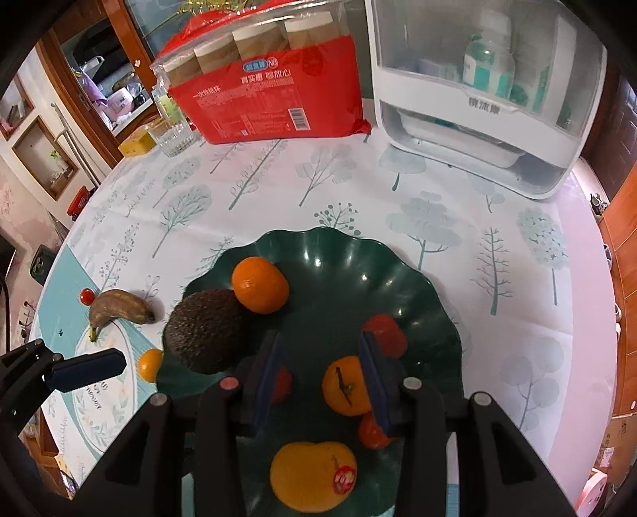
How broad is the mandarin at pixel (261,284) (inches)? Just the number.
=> 1.8
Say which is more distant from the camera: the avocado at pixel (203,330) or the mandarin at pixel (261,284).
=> mandarin
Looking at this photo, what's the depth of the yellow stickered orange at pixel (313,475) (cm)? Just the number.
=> 9.9
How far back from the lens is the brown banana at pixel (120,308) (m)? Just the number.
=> 0.204
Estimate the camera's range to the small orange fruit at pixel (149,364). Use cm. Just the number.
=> 17.0
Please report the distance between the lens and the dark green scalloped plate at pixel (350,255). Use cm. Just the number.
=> 19.1
